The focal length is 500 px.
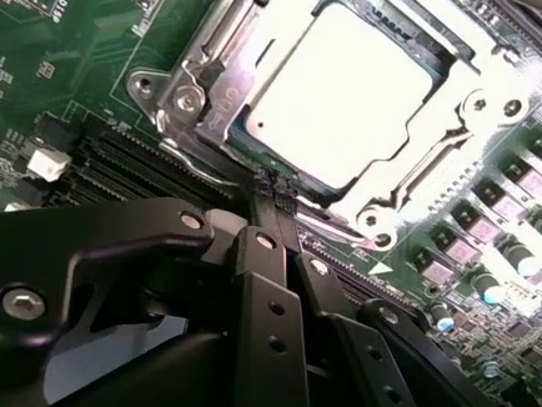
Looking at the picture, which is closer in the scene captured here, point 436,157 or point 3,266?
point 3,266

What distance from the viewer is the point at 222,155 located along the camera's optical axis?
15.2 cm

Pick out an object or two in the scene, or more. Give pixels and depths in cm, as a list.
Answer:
- chip (346, 91): 14.0 cm
- green board (16, 78): 13.7 cm

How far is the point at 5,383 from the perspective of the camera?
2.56 inches

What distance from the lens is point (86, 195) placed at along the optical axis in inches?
5.94

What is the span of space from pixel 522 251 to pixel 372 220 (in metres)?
0.055

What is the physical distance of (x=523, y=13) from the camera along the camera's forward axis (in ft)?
0.463

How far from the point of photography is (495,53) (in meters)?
0.145

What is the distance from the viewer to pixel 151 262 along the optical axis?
0.101 meters

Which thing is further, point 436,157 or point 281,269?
point 436,157

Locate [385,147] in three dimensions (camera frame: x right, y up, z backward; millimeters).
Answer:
(33, 16, -150)

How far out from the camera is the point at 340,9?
0.427ft

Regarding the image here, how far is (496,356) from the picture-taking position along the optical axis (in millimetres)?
206

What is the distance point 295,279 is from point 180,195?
54 millimetres

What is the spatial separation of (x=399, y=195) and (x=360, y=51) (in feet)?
0.158

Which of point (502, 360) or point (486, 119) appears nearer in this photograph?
point (486, 119)

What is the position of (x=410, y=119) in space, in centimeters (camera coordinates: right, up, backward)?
(3.9, 2.4, -14.6)

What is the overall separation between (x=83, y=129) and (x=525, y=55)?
0.126m
